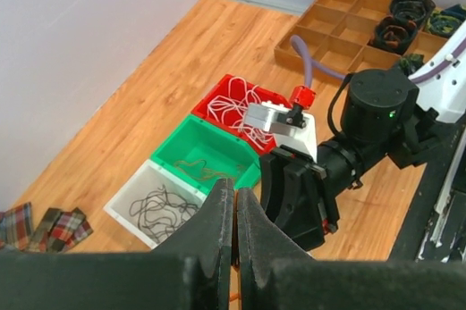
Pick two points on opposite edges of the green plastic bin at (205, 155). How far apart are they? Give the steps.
Real size ≈ 18.4 cm
Edge pixels: (172, 134), (252, 186)
Apparent size = √((252 − 172)² + (186 − 134)²) = 95 px
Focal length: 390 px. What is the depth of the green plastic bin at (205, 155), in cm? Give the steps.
Distance = focal length × real size ÷ apparent size = 390 × 18.4 ÷ 95 = 75.5 cm
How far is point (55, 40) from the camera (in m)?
0.764
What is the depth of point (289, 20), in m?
0.978
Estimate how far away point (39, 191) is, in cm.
81.7
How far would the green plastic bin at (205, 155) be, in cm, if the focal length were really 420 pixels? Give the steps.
Distance = focal length × real size ÷ apparent size = 420 × 18.4 ÷ 95 = 81.3 cm
